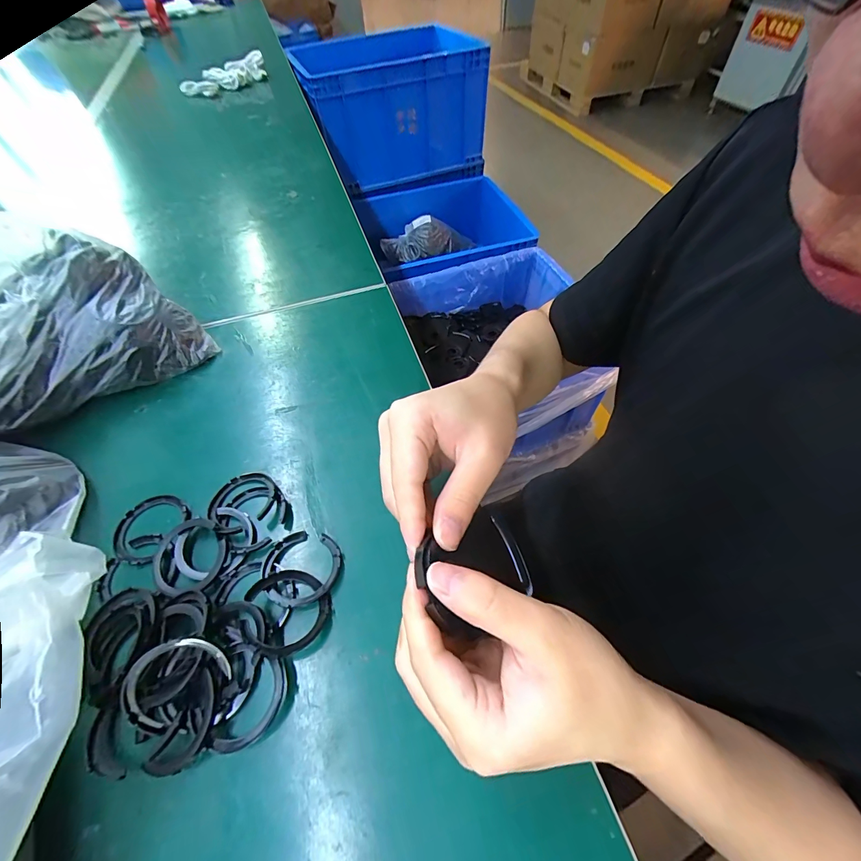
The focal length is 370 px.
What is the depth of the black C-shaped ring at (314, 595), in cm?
25.1
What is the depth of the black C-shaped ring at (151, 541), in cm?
27.3
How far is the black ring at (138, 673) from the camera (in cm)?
20.4
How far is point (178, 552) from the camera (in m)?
0.248
